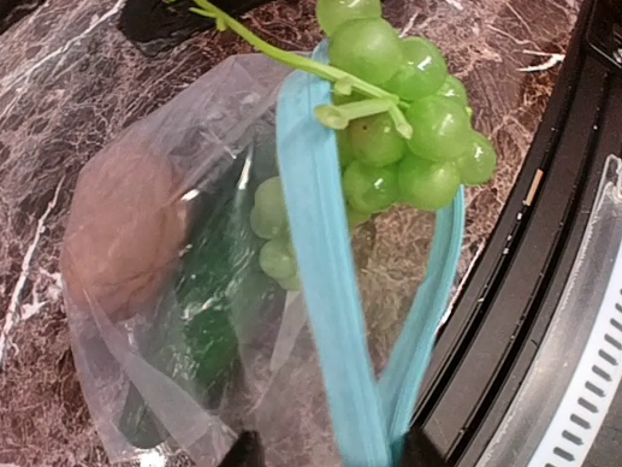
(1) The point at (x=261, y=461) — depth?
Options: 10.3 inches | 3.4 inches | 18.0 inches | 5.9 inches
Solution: 3.4 inches
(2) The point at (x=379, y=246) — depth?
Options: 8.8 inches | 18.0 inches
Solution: 8.8 inches
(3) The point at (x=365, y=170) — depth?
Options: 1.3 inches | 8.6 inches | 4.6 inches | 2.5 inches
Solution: 4.6 inches
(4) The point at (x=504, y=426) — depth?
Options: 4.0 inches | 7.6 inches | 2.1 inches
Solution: 7.6 inches
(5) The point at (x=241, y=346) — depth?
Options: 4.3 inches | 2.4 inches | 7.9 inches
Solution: 7.9 inches
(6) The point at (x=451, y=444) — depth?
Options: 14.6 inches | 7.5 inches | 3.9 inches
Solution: 7.5 inches
